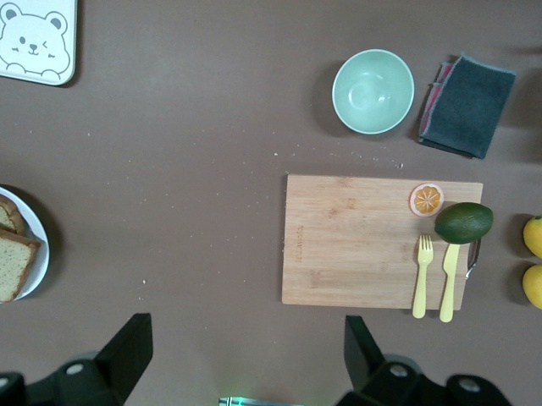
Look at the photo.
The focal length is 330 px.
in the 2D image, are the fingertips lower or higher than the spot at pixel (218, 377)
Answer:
Higher
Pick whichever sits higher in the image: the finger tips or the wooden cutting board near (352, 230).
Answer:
The wooden cutting board near (352, 230)
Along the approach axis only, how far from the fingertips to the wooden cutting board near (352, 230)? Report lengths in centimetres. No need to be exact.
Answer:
40 centimetres
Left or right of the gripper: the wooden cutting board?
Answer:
Right
